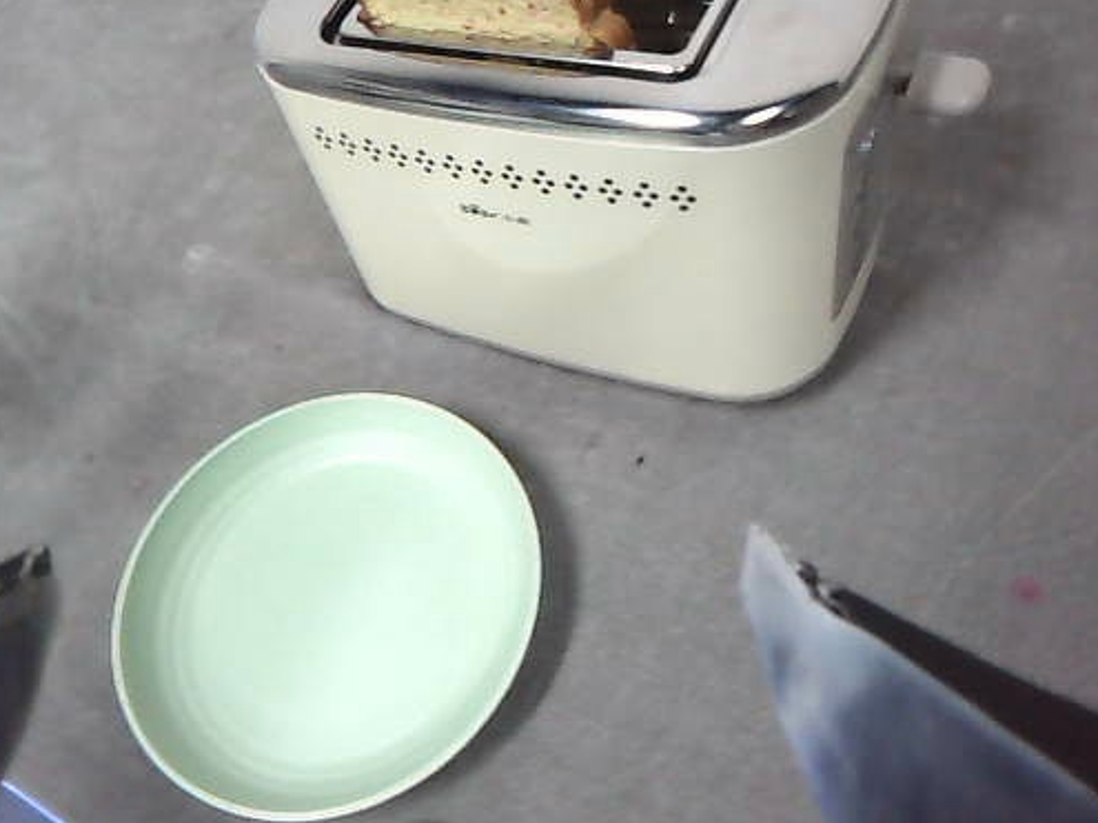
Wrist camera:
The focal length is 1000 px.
Query: Ignoring the half of the frame that the mint-green plate at (329, 604) is missing from, which half remains to look at, left or right? Format: JSON
Result: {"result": "left"}
Query: Cropping away the half of the image with the mint-green plate at (329, 604), which half would be kept, left or right? Format: JSON
Result: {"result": "right"}
